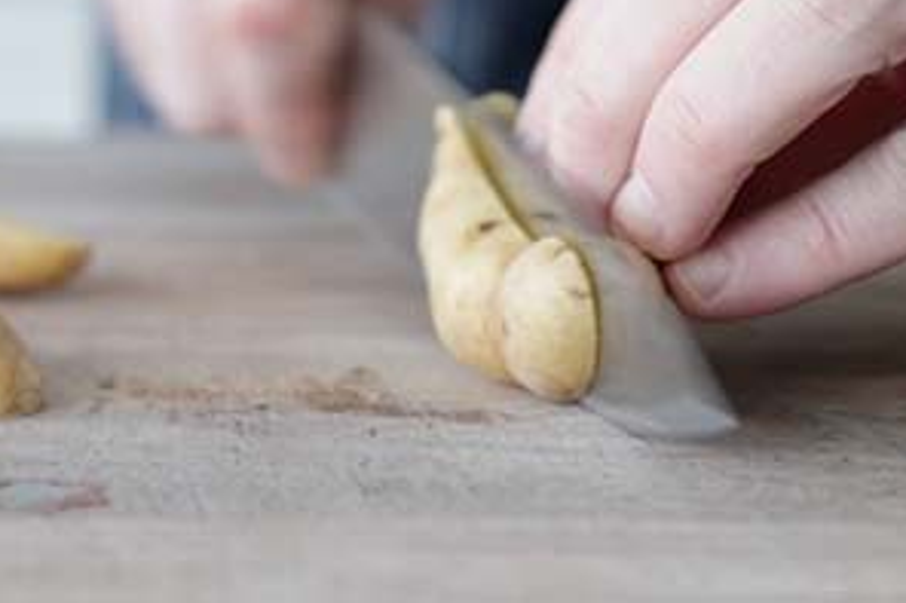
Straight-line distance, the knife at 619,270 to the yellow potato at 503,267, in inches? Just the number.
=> 0.9
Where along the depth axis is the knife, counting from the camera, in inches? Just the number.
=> 22.6
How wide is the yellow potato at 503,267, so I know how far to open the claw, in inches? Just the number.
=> 0.9
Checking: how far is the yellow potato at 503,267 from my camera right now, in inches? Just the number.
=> 23.2
